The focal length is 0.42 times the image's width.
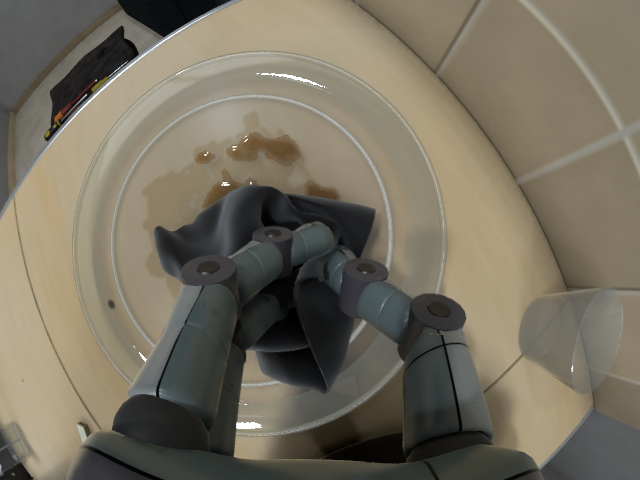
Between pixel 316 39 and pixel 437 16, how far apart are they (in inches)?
3.62

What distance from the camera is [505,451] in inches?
1.09

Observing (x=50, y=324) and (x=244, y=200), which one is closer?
(x=244, y=200)

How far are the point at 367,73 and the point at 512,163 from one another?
0.401ft

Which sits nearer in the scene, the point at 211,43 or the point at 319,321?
the point at 319,321

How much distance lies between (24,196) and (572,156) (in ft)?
1.467

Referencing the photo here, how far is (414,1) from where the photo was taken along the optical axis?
12.7 centimetres

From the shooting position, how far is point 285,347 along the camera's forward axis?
117mm

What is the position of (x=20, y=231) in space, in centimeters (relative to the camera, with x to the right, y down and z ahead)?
(-29.8, -0.8, 14.9)

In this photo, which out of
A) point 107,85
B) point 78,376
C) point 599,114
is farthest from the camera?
point 107,85

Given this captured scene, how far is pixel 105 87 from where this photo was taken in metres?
0.164

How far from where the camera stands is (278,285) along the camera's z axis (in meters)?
0.113

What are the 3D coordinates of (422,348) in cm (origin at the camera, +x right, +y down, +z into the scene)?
(2.9, 3.0, 6.7)

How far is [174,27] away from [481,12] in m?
1.657

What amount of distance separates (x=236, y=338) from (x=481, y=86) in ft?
0.648

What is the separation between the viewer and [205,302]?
0.202 ft

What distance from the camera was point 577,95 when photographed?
7.8 centimetres

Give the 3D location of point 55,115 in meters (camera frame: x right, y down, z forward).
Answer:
(-1.073, -0.505, 0.633)

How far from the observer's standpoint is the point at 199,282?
2.72 inches

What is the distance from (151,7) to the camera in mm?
805

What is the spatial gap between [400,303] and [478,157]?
137 mm

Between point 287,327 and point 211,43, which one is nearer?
point 287,327

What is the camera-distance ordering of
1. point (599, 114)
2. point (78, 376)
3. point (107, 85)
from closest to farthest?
point (599, 114) < point (78, 376) < point (107, 85)
